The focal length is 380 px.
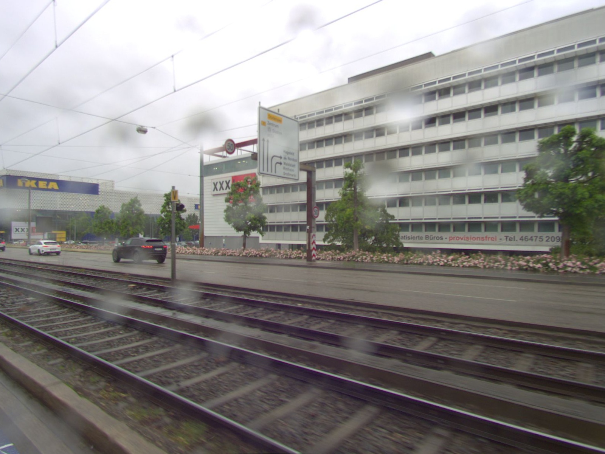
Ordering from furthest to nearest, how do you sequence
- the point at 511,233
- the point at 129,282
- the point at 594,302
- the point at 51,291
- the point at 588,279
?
the point at 511,233 → the point at 588,279 → the point at 129,282 → the point at 51,291 → the point at 594,302

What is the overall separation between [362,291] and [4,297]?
1070 cm

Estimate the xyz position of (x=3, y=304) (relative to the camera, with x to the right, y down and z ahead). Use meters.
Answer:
(-8.02, 2.02, 9.56)

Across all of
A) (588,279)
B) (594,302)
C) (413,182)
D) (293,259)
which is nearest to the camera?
(594,302)

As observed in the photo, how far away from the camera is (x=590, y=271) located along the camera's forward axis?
55.6ft

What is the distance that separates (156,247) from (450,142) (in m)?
40.7

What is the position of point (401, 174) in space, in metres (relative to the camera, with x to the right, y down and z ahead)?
(13.67, -7.08, 53.97)

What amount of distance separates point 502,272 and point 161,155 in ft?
54.3

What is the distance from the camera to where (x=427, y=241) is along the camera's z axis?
51680 millimetres

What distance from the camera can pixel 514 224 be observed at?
45.6 metres

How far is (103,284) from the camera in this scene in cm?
1391

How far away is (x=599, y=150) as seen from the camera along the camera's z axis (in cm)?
1771

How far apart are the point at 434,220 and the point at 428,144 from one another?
388 inches

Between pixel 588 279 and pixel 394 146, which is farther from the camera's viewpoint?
pixel 394 146

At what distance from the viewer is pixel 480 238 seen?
47702mm

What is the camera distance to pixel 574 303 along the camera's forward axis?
9.79 m

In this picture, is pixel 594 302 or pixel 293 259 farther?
pixel 293 259

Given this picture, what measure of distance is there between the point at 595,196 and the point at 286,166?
46.7ft

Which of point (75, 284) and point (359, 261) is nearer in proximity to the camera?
point (75, 284)

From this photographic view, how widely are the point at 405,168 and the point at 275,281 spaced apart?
1703 inches

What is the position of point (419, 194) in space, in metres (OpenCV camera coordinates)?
(15.66, -4.32, 52.36)

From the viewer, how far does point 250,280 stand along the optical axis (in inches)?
583

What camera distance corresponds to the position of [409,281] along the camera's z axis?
14.9 m
